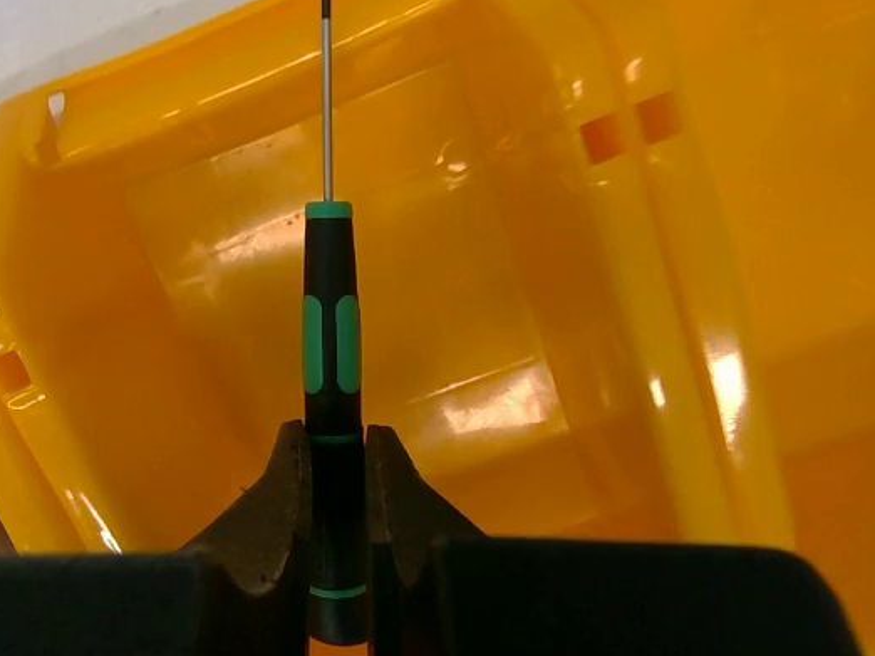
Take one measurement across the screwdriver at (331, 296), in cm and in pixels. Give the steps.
Actual size ~ 1.1 cm
Edges: (303, 297), (355, 296)
Size in the image = sqrt((355 - 303)**2 + (297 - 296)**2) = 52 px
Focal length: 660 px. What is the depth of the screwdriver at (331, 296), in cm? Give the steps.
Depth = focal length * actual size / size in the image = 660 * 1.1 / 52 = 14.0 cm
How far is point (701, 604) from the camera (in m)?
0.032
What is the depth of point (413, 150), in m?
0.180
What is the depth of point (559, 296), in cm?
15.6
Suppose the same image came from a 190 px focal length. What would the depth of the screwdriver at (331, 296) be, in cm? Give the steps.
Depth = focal length * actual size / size in the image = 190 * 1.1 / 52 = 4.0 cm
